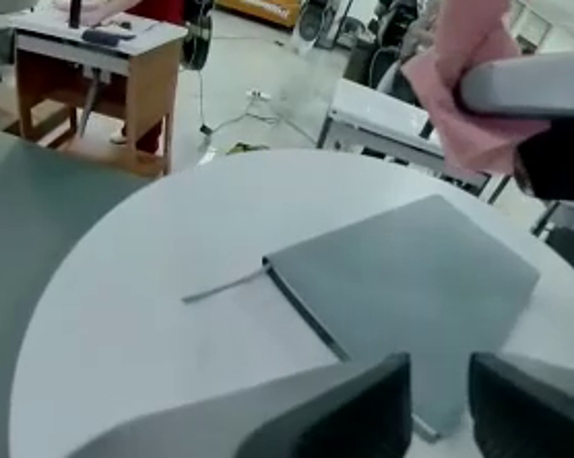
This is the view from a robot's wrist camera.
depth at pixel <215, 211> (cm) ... 27.2
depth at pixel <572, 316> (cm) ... 22.5
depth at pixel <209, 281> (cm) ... 22.1
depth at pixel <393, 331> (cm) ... 19.7
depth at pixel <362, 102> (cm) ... 114.4
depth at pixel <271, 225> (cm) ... 26.8
